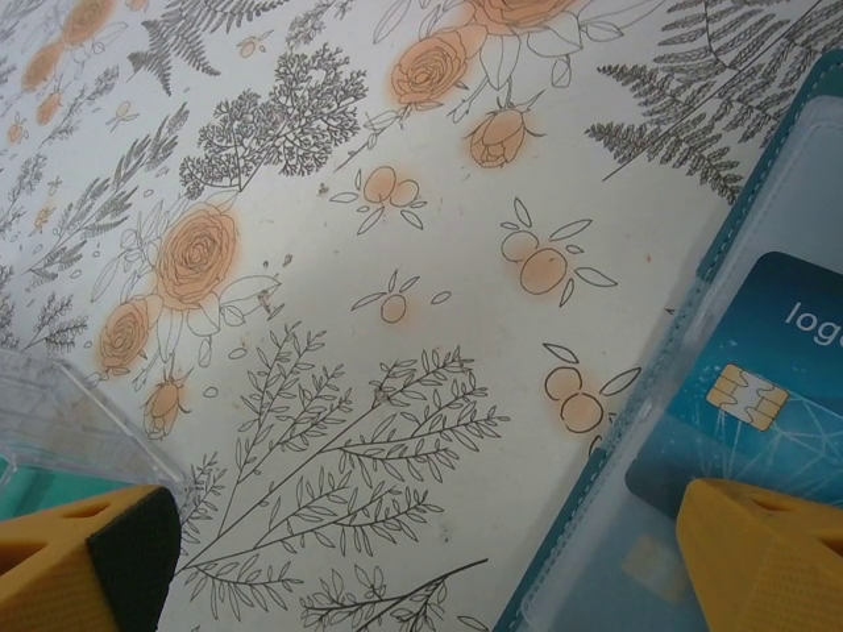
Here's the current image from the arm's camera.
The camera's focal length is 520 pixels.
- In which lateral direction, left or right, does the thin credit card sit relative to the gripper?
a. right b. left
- a
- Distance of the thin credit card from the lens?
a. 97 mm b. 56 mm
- a
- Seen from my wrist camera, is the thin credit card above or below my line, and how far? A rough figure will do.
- 13 mm up
